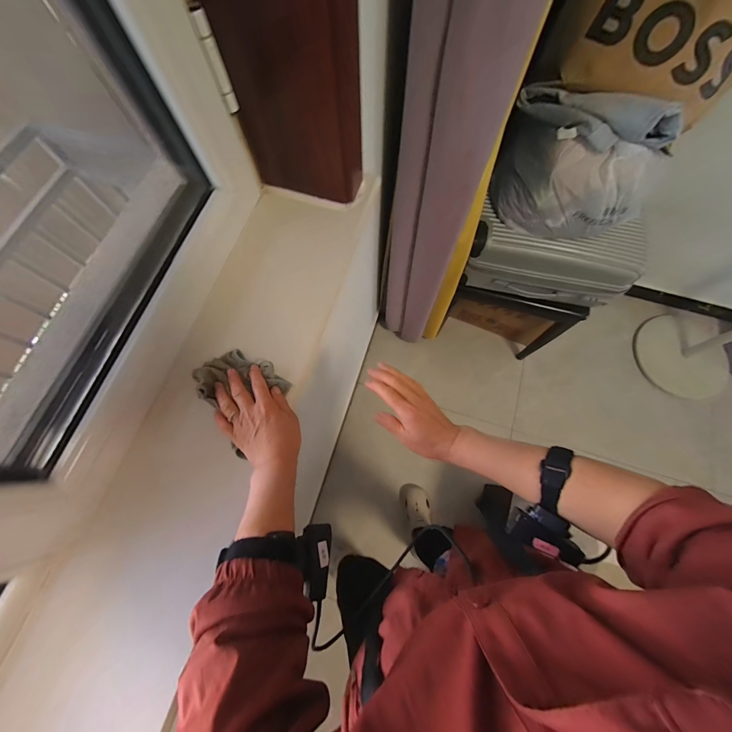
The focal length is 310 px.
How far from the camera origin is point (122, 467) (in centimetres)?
39.7

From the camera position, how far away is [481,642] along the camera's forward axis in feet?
0.65

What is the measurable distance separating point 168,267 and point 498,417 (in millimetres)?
1155

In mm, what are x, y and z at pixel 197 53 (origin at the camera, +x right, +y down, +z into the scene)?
(-189, -350, 350)

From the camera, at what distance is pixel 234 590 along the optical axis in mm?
246

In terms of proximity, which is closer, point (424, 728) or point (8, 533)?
point (424, 728)

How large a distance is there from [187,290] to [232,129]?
0.23 metres

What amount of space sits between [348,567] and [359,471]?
0.45m

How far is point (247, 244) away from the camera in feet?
1.63

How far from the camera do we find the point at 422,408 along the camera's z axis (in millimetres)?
399

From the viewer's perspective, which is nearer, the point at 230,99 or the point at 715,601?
the point at 715,601

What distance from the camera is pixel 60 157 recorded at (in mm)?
902

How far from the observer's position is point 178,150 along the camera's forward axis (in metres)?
0.41

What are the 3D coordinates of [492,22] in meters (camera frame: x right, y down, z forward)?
(0.158, -0.429, 0.390)

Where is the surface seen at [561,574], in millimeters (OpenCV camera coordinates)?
(142, 152, 227)

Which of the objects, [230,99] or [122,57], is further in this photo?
[230,99]

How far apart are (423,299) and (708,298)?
0.93 meters

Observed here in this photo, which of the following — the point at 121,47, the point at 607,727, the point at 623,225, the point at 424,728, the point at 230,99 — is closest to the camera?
the point at 607,727

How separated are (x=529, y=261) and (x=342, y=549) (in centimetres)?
105.4

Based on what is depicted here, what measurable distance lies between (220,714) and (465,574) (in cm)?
24.2

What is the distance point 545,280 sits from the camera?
820 millimetres

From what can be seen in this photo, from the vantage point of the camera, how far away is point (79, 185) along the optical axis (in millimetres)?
1001

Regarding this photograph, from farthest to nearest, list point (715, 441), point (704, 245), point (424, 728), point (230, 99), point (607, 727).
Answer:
point (715, 441), point (704, 245), point (230, 99), point (424, 728), point (607, 727)
